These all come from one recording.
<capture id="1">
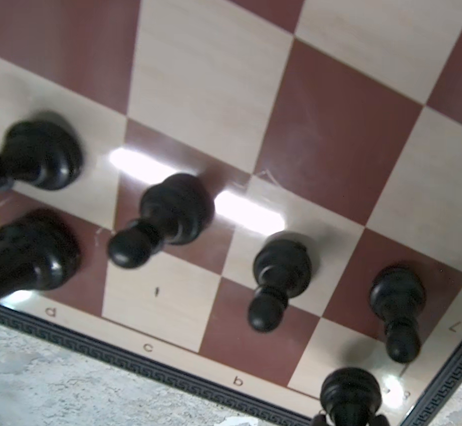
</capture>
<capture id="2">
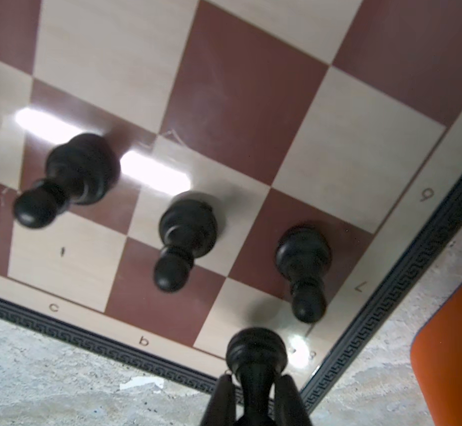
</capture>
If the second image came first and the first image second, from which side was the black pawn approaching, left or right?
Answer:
Left
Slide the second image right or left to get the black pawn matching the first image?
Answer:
Right
